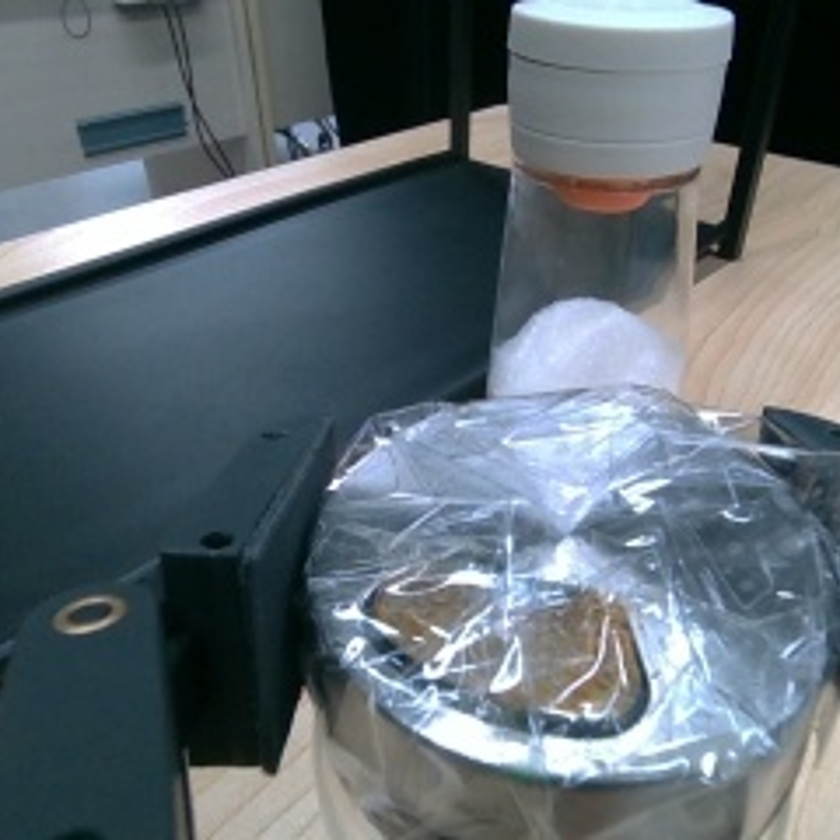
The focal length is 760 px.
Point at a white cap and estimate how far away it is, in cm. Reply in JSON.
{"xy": [617, 61], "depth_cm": 21.6}
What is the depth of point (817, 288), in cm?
44.0
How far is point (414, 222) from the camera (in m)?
0.497
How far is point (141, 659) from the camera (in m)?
0.060
